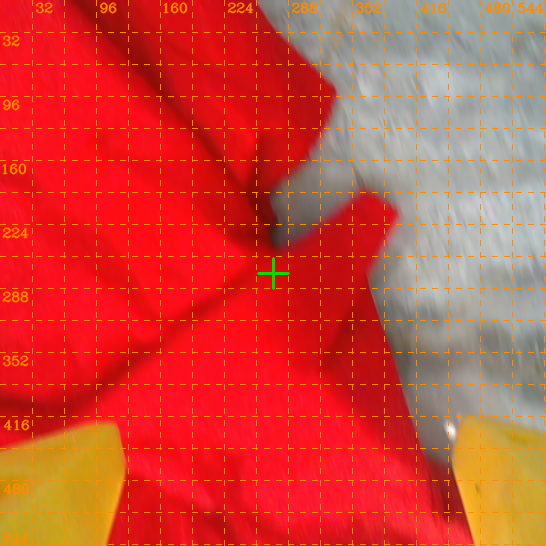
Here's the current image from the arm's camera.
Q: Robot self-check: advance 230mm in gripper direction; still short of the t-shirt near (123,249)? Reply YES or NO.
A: NO
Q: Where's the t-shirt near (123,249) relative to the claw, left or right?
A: left
